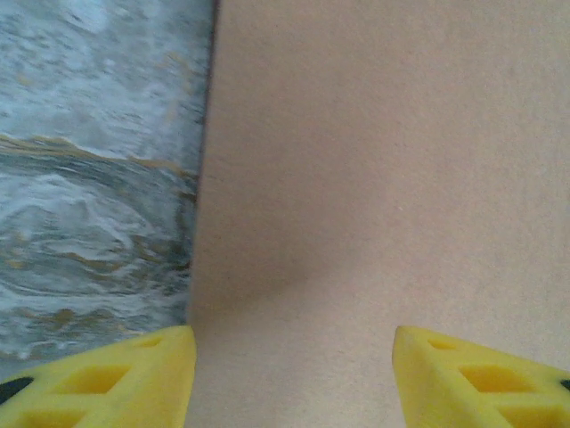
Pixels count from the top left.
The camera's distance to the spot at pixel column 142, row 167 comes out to 10.2 cm.
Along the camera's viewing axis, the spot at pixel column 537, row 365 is 6.8 cm out.
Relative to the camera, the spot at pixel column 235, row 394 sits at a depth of 12.3 cm.
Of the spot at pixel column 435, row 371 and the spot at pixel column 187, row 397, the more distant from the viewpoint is the spot at pixel column 187, row 397.
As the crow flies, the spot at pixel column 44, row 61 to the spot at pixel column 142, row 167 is 3.5 cm.
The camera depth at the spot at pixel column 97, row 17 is 9.3 cm.
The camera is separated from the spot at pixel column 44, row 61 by 8.9 cm.
